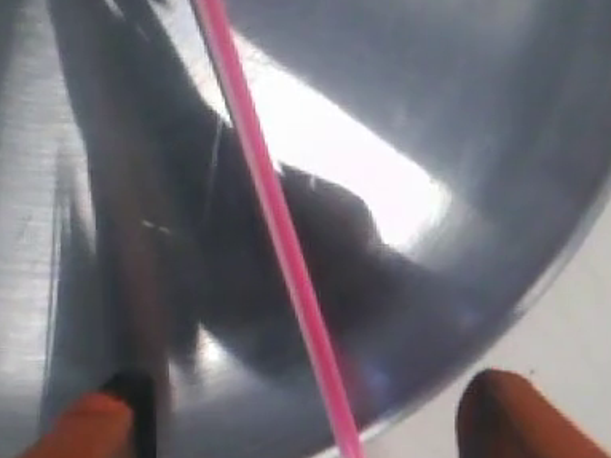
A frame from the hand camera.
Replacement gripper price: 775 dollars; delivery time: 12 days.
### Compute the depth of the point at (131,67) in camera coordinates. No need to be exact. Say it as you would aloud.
seventeen centimetres

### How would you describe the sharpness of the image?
Rather soft and blurry

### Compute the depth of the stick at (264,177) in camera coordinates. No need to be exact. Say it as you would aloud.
seventeen centimetres

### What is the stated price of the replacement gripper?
The stated price of the replacement gripper is 775 dollars.

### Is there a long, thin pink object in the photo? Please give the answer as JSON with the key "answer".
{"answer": "yes"}

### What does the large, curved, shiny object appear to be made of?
It appears to be made of metal.

